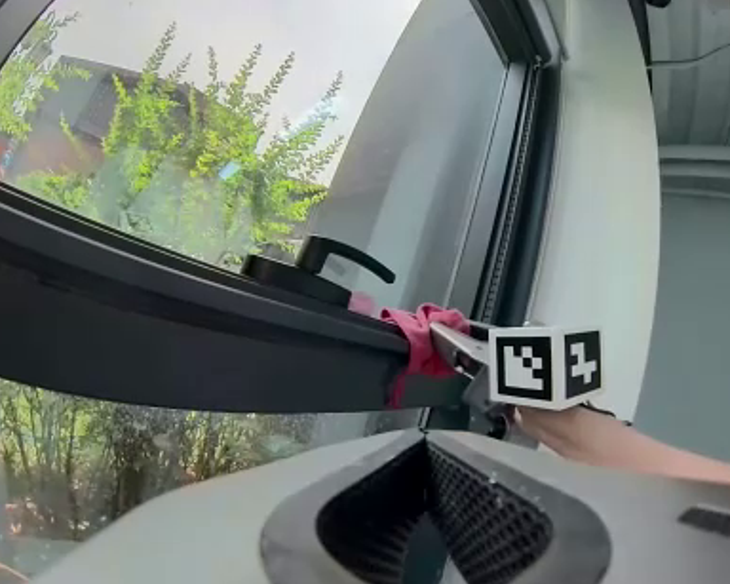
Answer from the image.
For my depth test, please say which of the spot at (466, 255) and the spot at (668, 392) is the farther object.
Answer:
The spot at (668, 392).
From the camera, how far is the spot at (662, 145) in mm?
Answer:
1110 millimeters.
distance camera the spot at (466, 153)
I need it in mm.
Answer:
564 millimeters.
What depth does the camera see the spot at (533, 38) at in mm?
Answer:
468 millimeters.
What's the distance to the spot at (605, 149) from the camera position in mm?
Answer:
425 millimeters.
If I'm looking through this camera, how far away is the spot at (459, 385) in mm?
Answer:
448 millimeters.
